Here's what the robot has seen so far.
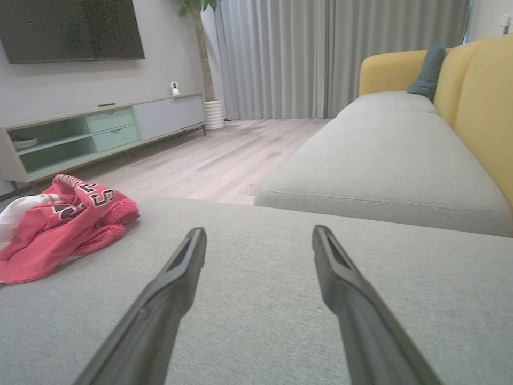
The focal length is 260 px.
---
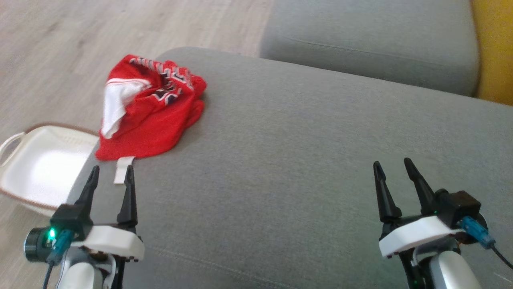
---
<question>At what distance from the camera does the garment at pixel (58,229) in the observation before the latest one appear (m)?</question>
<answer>0.4</answer>
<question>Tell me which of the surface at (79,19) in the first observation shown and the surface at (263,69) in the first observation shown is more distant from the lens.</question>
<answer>surface at (263,69) in the first observation shown</answer>
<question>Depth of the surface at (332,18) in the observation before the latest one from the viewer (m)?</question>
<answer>3.3</answer>
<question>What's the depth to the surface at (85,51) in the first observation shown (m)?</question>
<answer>2.3</answer>
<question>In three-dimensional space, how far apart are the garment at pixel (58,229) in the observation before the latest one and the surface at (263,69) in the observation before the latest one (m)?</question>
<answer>3.9</answer>
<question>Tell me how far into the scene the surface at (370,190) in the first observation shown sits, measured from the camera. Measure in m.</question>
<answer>0.6</answer>
